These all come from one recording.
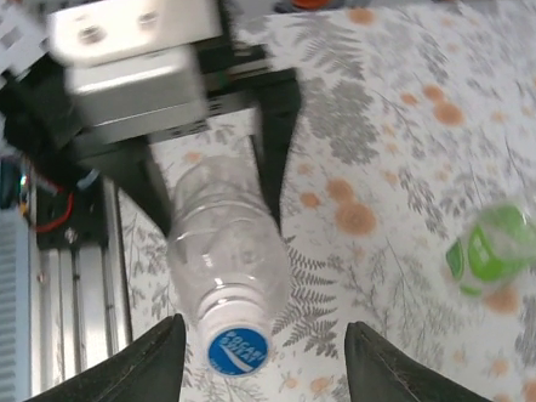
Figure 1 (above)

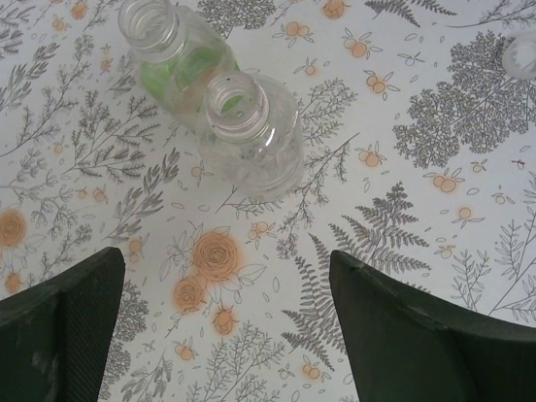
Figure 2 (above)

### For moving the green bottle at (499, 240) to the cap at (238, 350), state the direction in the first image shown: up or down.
down

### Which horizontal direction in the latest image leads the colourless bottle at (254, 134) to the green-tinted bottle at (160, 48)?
left

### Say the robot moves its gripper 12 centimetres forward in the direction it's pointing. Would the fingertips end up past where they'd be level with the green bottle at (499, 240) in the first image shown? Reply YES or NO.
NO

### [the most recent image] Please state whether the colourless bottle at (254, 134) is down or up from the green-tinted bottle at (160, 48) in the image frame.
down

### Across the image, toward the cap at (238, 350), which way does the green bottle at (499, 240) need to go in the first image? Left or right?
left

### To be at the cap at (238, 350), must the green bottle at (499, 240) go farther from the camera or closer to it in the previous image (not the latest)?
closer

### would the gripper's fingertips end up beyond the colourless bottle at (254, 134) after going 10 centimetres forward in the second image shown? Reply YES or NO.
YES

